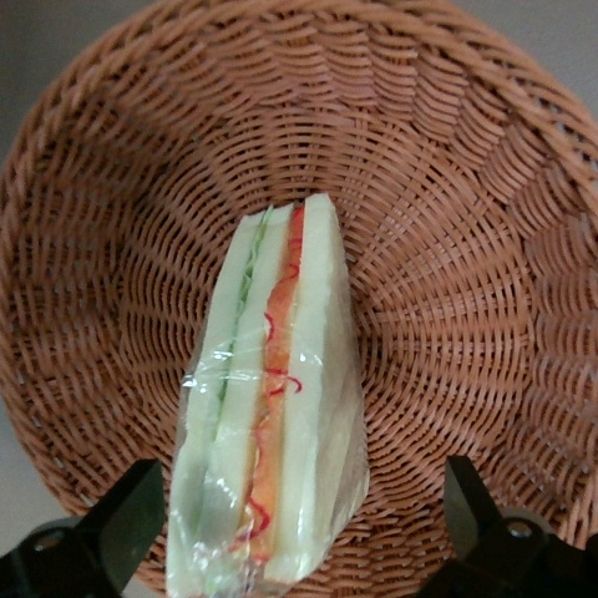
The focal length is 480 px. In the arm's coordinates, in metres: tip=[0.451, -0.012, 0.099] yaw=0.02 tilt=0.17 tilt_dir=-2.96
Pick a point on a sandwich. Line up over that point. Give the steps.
Sandwich: at (277, 411)
Spot straight below the gripper: (329, 460)
Error right in the picture: about -0.016 m
Error up in the picture: about 0.018 m
Picture right, in the arm's axes = (cos(yaw), sin(yaw)) = (cos(0.02), sin(0.02)) = (1.000, 0.020)
Picture up, in the arm's axes = (-sin(yaw), cos(yaw)) = (-0.020, 1.000)
Move = error right * picture right + error up * picture up = -0.016 * (1.000, 0.020) + 0.018 * (-0.020, 1.000) = (-0.016, 0.018) m
New position = tip + move = (0.451, -0.012) + (-0.016, 0.018) = (0.435, 0.006) m
Length of the move = sqrt((-0.016)^2 + 0.018^2) = 0.024 m
Lined up before moving (within 0.02 m)? 0.024 >= 0.02, so no
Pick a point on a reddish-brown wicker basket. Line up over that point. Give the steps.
Reddish-brown wicker basket: at (487, 249)
Spot straight below the gripper: (329, 460)
Error right in the picture: about 0.057 m
Error up in the picture: about 0.065 m
Picture right, in the arm's axes = (cos(yaw), sin(yaw)) = (cos(0.02), sin(0.02)) = (1.000, 0.020)
Picture up, in the arm's axes = (-sin(yaw), cos(yaw)) = (-0.020, 1.000)
Move = error right * picture right + error up * picture up = 0.057 * (1.000, 0.020) + 0.065 * (-0.020, 1.000) = (0.056, 0.066) m
New position = tip + move = (0.451, -0.012) + (0.056, 0.066) = (0.507, 0.054) m
Length of the move = sqrt(0.056^2 + 0.066^2) = 0.087 m
Lined up before moving (within 0.02 m)? 0.087 >= 0.02, so no
